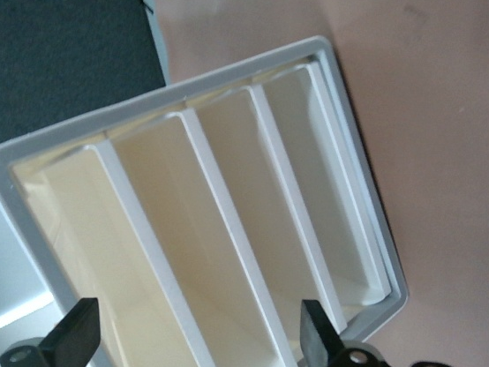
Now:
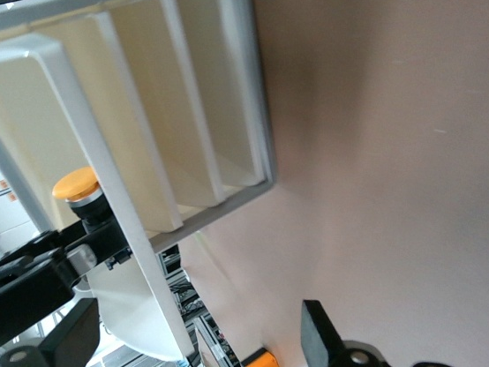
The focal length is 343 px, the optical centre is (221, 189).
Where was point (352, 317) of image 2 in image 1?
out of view
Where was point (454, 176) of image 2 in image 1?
out of view
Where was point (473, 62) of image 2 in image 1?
out of view
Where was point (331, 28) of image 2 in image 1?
[484, 76]
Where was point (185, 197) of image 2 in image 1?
[290, 328]
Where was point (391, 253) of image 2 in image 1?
out of view
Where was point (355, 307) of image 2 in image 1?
out of view
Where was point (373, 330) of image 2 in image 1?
out of view
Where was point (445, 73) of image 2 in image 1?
out of view
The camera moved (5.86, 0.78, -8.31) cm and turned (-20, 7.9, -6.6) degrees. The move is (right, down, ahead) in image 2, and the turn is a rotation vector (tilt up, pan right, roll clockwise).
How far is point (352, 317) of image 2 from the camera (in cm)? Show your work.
Match in image 1: out of view, so can't triangulate
Depth by eye ≈ 45.5 cm
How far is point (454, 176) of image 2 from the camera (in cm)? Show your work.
Match in image 1: out of view, so can't triangulate
Depth by eye ≈ 24.9 cm
